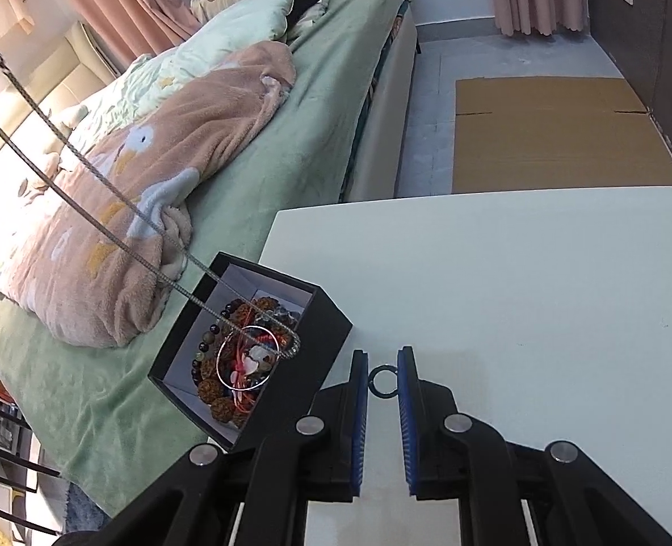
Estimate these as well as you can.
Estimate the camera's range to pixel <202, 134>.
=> 18.6 in
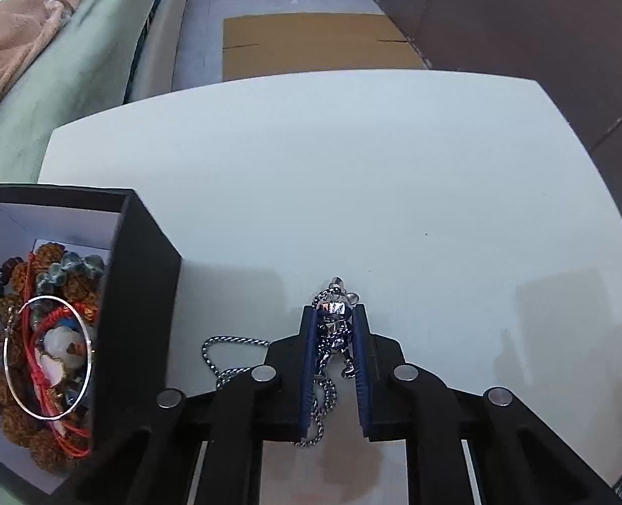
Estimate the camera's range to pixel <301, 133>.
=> 6.6 in
